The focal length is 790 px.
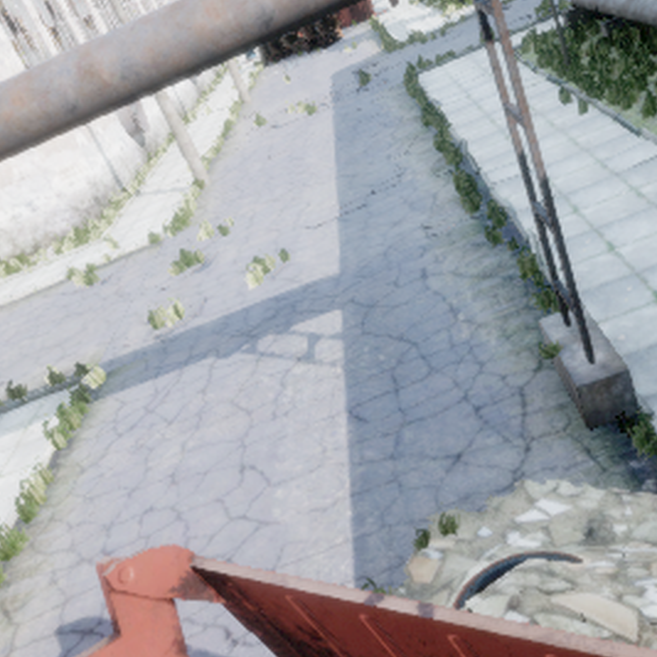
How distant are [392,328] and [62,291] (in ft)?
46.0

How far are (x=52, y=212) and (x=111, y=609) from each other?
92.5 ft

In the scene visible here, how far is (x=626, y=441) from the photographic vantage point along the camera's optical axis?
8084mm

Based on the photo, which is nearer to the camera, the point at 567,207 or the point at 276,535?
the point at 276,535

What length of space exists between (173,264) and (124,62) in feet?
44.1

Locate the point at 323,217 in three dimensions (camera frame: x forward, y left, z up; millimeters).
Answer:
(19602, 83, 2597)

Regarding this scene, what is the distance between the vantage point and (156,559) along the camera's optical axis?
4.17m

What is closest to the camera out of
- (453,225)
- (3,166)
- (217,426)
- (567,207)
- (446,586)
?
(446,586)

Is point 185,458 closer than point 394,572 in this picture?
No

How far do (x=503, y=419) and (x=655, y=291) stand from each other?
9.91ft

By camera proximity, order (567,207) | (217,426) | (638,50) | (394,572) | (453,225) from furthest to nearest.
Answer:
(638,50) > (453,225) > (567,207) > (217,426) > (394,572)

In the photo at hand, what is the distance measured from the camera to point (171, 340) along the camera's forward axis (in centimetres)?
1640

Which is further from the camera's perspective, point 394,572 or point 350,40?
point 350,40

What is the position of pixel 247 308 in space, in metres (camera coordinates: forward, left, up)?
(16.25, 1.63, 0.33)

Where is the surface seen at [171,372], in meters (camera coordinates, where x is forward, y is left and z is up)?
(14.87, 2.93, -0.89)

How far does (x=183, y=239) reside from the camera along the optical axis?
924 inches

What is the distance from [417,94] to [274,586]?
24342 mm

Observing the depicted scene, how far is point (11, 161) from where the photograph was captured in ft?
96.5

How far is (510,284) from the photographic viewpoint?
12.4 meters

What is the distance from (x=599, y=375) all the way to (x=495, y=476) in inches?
60.8

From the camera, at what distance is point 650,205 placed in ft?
42.3

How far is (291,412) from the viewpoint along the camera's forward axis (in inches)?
457

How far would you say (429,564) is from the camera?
7.56 meters
